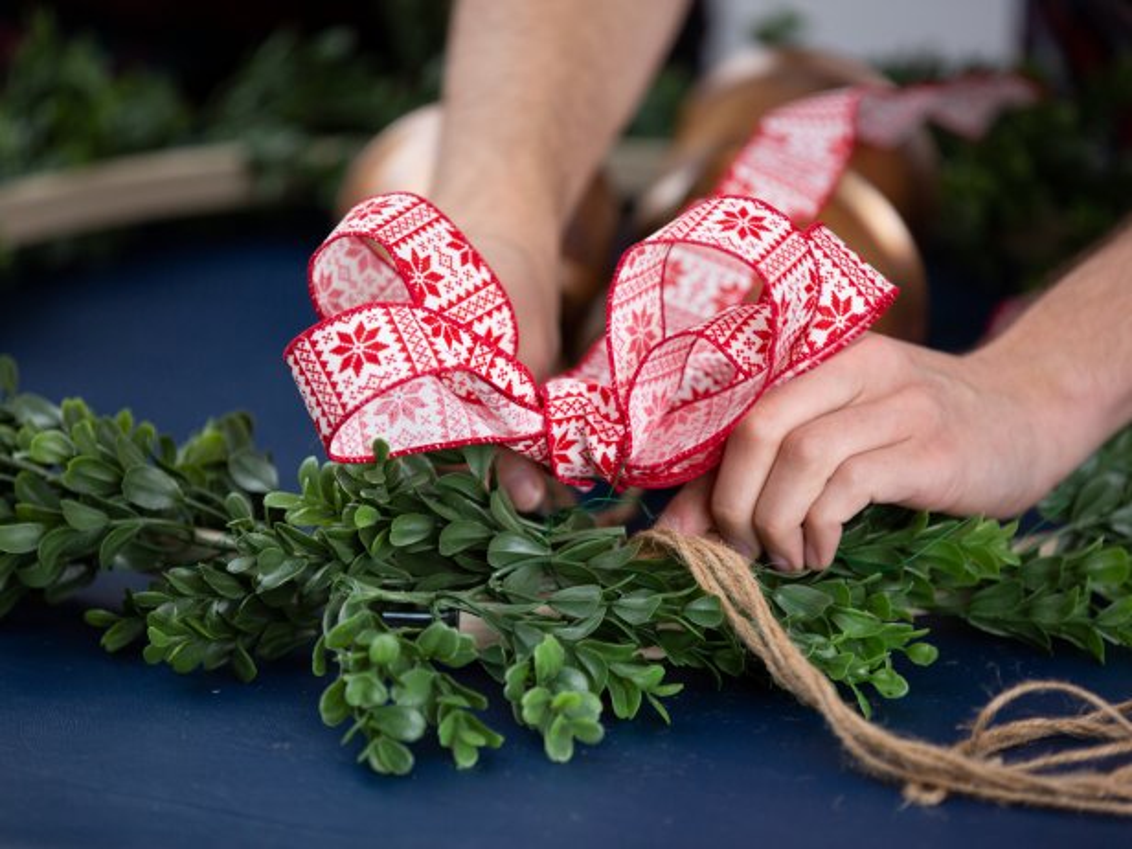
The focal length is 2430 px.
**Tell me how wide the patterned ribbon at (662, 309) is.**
About 72 mm.

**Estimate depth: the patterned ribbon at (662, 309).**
About 797 mm.

